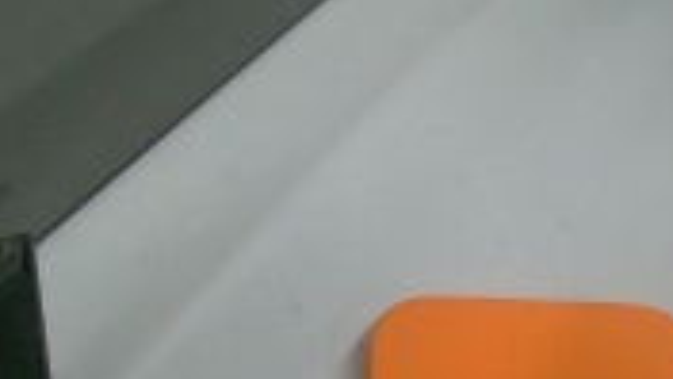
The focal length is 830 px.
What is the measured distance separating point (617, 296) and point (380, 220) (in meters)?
0.062

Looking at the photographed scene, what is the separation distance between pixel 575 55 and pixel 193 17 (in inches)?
4.75

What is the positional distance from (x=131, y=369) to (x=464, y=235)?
0.087 meters

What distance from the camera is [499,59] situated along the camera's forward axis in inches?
10.14

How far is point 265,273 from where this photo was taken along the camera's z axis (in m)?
0.201

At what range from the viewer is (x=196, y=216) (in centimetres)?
21.1

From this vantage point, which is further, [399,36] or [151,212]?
[399,36]

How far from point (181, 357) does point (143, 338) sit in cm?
1.0

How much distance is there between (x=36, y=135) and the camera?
0.610 feet

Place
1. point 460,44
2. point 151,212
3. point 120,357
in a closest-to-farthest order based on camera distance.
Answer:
point 120,357
point 151,212
point 460,44

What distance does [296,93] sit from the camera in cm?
24.3

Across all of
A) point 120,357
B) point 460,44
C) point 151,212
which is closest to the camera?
point 120,357

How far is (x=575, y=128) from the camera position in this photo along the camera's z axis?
0.782 ft

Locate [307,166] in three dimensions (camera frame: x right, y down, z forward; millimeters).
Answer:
(-7, -6, 224)

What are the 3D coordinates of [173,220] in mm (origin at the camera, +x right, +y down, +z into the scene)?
(-40, 8, 210)

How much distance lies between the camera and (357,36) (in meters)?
0.261

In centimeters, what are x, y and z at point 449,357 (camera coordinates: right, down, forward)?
(2.4, 3.6, 17.4)

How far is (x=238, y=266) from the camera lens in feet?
0.662

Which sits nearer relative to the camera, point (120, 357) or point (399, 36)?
point (120, 357)

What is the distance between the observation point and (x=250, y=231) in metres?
0.209

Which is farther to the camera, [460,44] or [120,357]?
[460,44]

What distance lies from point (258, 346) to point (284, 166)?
0.182 ft

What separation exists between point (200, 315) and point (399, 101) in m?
0.089
